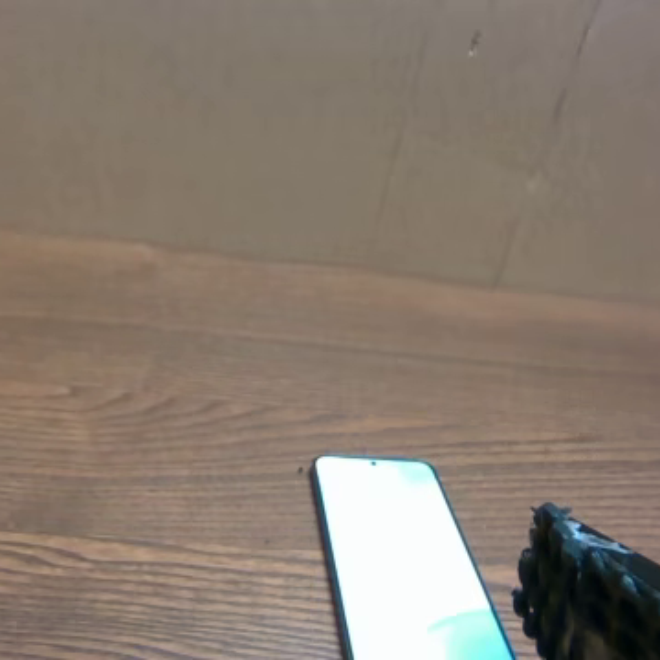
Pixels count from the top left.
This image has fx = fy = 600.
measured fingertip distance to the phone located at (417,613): 8.6 inches
